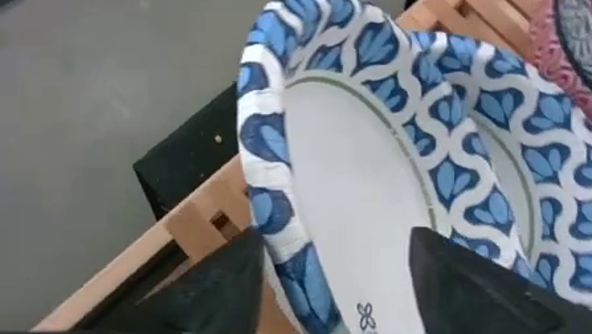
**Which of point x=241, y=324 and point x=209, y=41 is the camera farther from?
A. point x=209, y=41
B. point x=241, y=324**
A

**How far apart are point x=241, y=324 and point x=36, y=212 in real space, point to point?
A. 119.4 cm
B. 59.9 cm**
A

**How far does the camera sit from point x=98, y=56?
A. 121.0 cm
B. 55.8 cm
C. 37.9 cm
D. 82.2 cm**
A

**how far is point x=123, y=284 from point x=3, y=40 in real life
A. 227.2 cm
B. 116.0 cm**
B

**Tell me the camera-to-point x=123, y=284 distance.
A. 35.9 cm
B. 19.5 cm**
A

